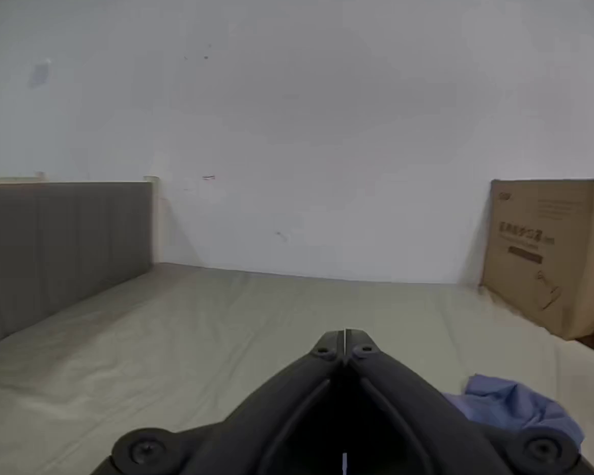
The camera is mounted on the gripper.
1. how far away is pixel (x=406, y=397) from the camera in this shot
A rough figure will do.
7 cm
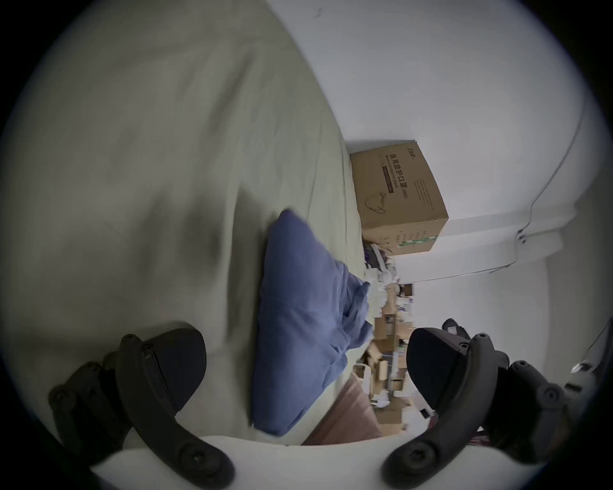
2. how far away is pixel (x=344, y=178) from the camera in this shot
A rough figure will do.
64 cm
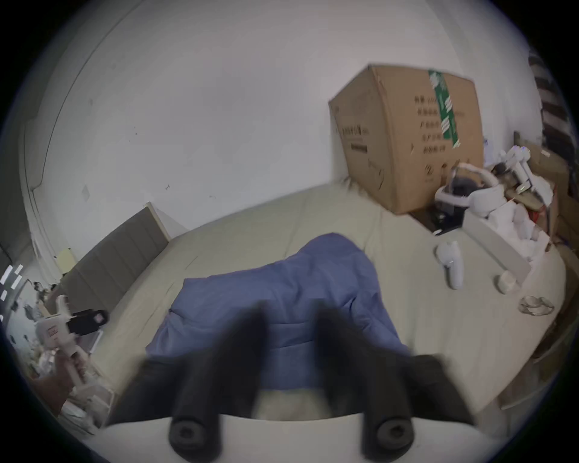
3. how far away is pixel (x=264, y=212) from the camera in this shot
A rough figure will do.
95 cm
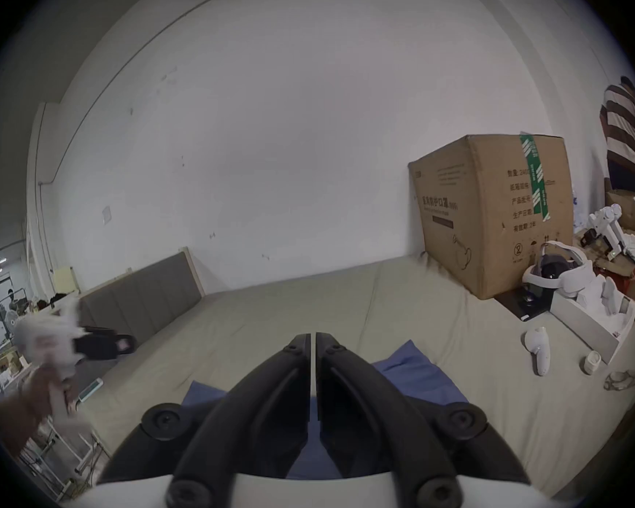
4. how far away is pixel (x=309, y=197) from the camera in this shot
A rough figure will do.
111 cm
